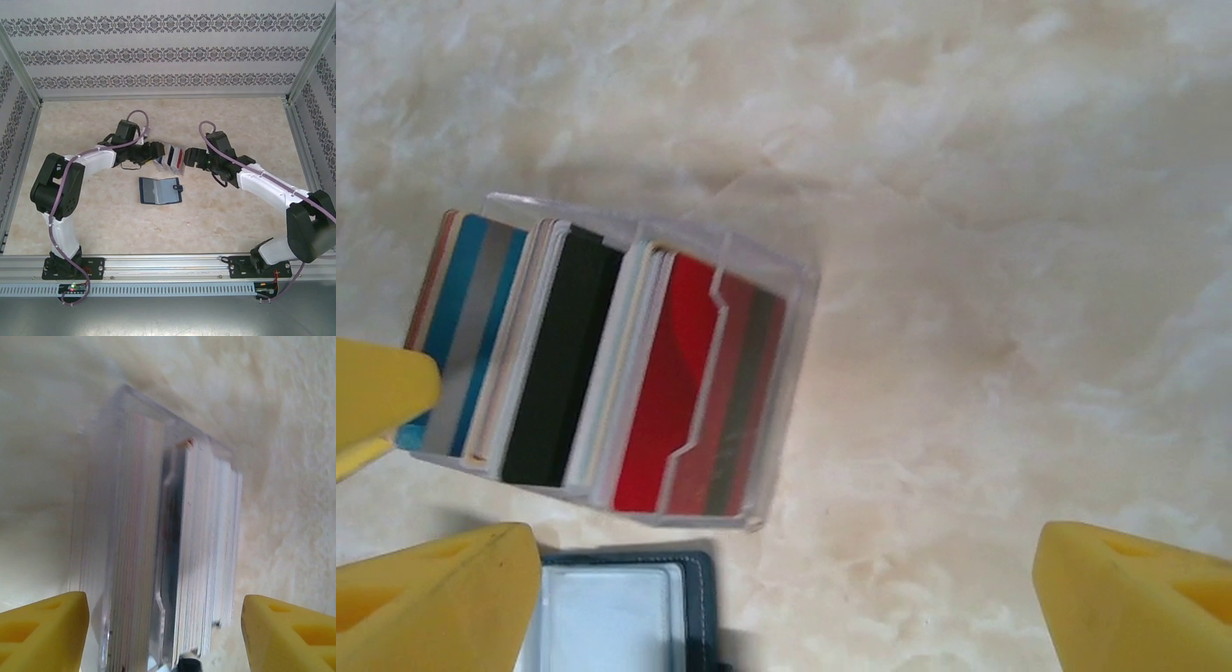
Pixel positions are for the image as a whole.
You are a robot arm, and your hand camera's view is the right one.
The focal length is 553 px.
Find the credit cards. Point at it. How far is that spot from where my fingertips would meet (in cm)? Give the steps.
Where the fingertips would meet: at (788, 549), depth ≈ 9.3 cm
Credit cards: at (672, 392), depth ≈ 18.0 cm
Forward = object depth - fingertip depth = 18.0 - 9.3 = 8.7 cm
Right of the fingertips ≈ -3.7 cm
Down from the fingertips ≈ -1.9 cm
Total distance = √(forward² + right² + down²) = √(8.7² + (-3.7)² + (-1.9)²) = 9.6 cm
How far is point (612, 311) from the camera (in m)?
0.185
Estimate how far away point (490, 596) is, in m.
0.080
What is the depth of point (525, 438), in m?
0.177
